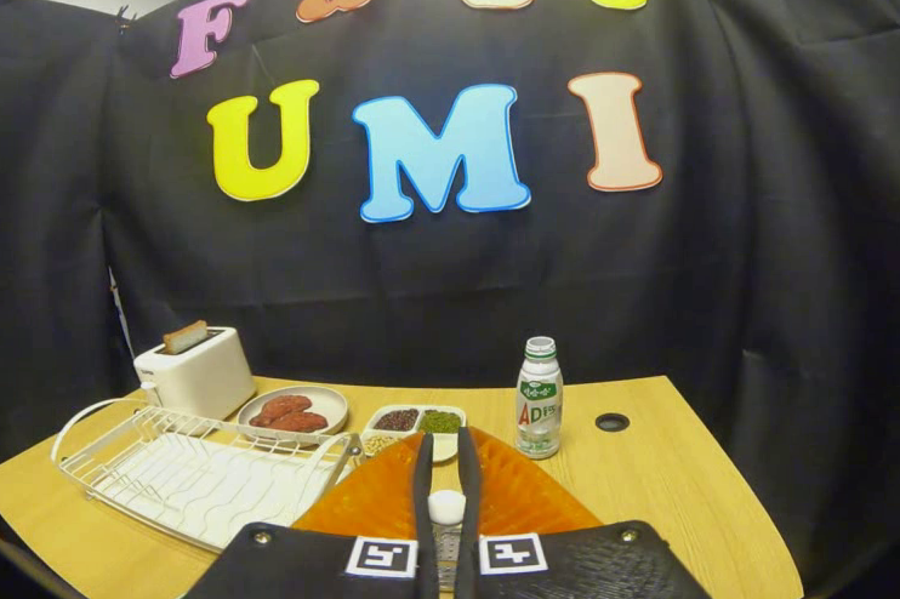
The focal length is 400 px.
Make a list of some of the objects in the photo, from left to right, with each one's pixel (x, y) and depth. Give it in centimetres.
- white dish rack: [198, 480]; 39.9 cm
- white toaster: [212, 378]; 57.9 cm
- yellow letter U: [234, 172]; 78.9 cm
- reddish brown food: [275, 408]; 61.4 cm
- white plate: [330, 404]; 65.7 cm
- blue letter M: [474, 133]; 74.9 cm
- white green bottle: [539, 398]; 46.1 cm
- pink letter I: [622, 163]; 73.1 cm

